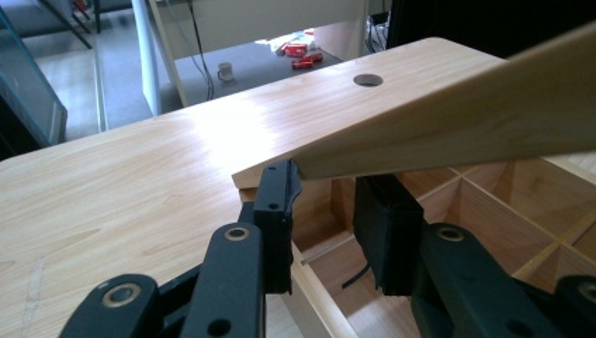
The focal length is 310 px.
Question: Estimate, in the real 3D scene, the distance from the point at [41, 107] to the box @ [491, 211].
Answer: approx 1.800 metres

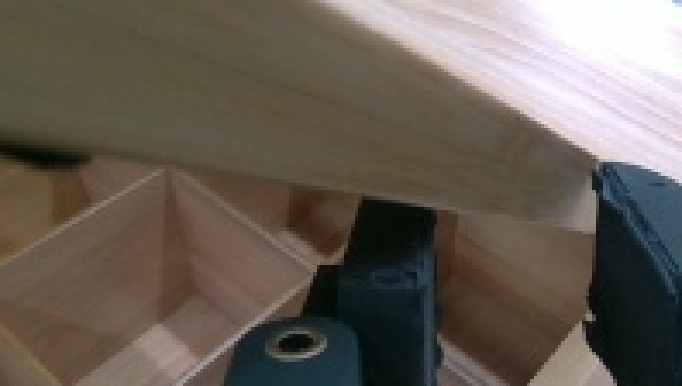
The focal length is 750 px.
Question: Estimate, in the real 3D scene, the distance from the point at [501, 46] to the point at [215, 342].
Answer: approx 0.252 metres

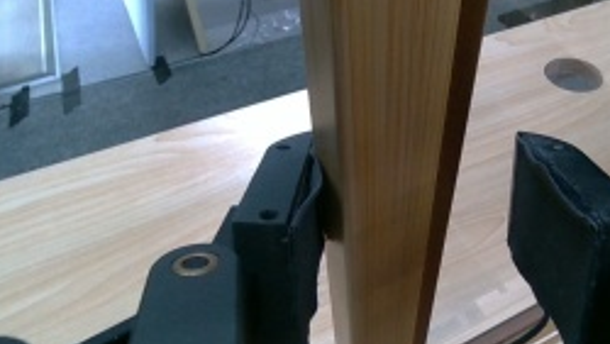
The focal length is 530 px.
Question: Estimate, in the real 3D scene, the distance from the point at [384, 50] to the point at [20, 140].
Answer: approx 1.593 metres

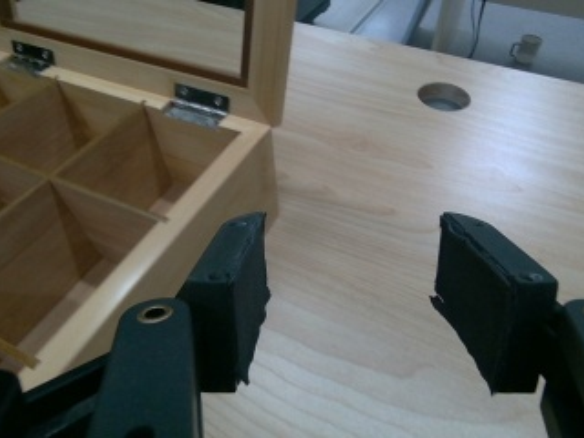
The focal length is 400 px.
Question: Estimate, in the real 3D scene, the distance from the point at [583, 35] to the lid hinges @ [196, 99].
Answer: approx 2.360 metres

